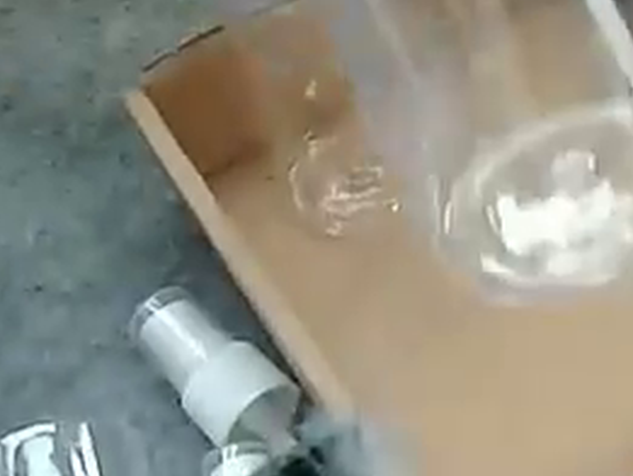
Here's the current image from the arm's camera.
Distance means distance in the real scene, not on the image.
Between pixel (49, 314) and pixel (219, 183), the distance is 57 millimetres.
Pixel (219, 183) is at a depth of 307 millimetres.
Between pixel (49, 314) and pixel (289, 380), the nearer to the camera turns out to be pixel (289, 380).
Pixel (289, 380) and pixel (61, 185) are 105 millimetres apart.
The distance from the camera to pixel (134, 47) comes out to 347 millimetres.
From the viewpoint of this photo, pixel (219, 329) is 264 millimetres away.
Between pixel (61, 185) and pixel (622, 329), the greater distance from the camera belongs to pixel (61, 185).
